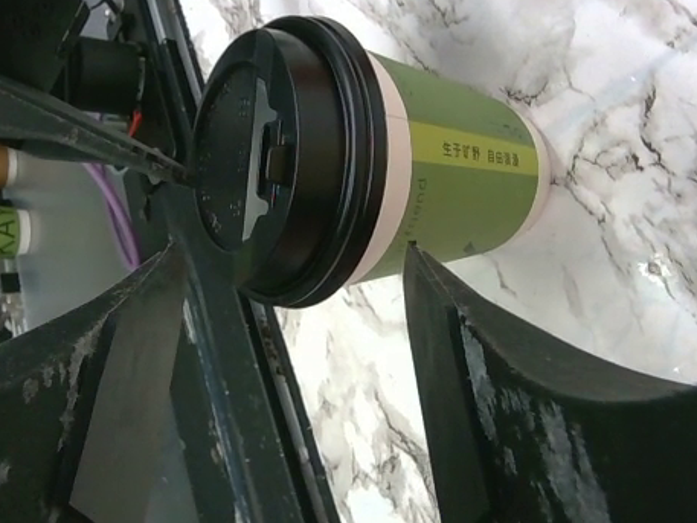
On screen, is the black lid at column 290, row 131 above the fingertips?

Yes.

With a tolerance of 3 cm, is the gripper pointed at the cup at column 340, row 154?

Yes

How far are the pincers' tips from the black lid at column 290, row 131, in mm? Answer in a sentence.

The black lid at column 290, row 131 is located 34 mm from the end effector's fingertips.

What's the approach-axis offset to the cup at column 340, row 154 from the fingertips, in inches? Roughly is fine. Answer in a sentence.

The remaining forward travel before the fingers are even with the cup at column 340, row 154 is 1 in.

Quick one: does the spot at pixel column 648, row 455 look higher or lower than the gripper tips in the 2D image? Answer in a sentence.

In the 2D image, the spot at pixel column 648, row 455 appears lower than the gripper tips.

